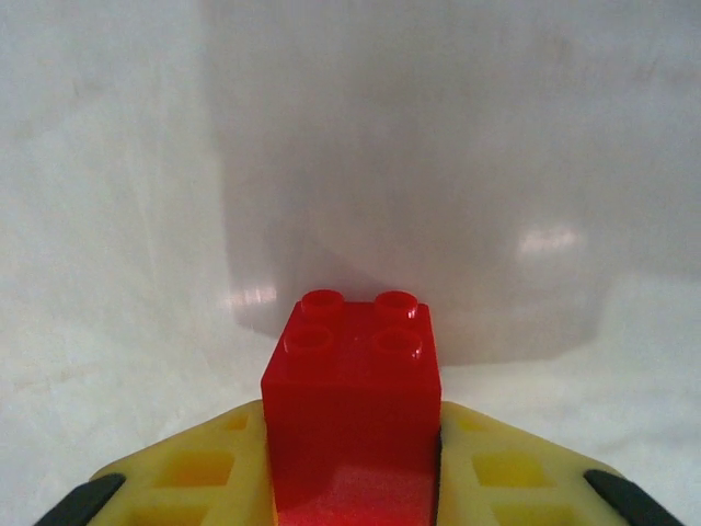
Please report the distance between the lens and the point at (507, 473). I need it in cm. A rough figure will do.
7 cm, roughly.
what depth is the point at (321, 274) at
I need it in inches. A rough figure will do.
4 in or so.
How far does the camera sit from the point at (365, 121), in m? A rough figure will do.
Roughly 0.09 m from the viewpoint.
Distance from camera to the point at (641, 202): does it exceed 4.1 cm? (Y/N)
Y.
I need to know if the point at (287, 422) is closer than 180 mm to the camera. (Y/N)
Y.
